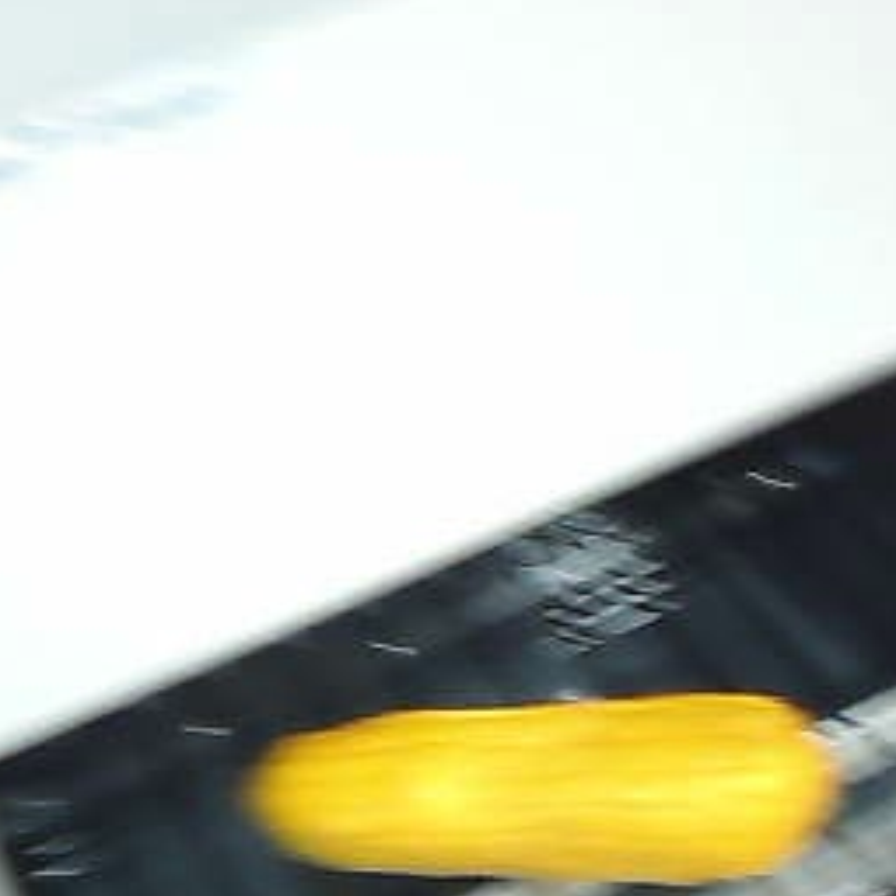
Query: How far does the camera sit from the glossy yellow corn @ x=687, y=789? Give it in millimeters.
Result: 345 millimeters.
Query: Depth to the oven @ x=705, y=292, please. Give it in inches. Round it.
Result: 13 inches.
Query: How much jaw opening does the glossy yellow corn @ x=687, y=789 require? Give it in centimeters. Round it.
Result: 4 centimeters.
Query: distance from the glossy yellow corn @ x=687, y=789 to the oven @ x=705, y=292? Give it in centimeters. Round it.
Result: 11 centimeters.
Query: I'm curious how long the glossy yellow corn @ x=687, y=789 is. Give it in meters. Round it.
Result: 0.13 meters.
